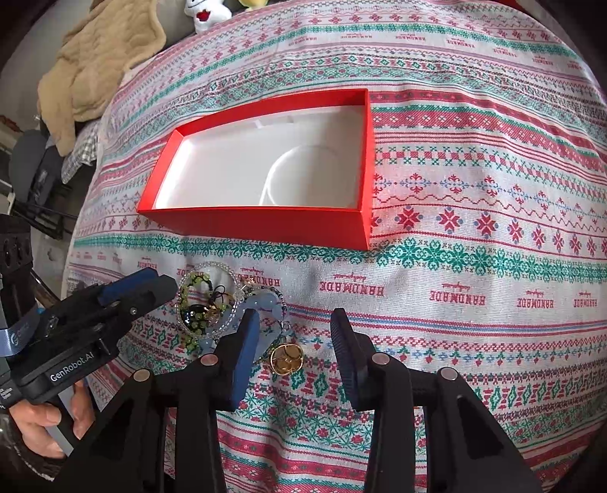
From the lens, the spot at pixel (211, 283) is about nineteen centimetres away.
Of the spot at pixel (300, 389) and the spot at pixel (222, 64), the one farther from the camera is the spot at pixel (222, 64).
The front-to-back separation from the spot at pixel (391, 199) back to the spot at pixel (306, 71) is four centimetres.
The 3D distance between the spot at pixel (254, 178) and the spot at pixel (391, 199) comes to ten centimetres.
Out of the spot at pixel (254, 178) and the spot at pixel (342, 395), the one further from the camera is the spot at pixel (254, 178).
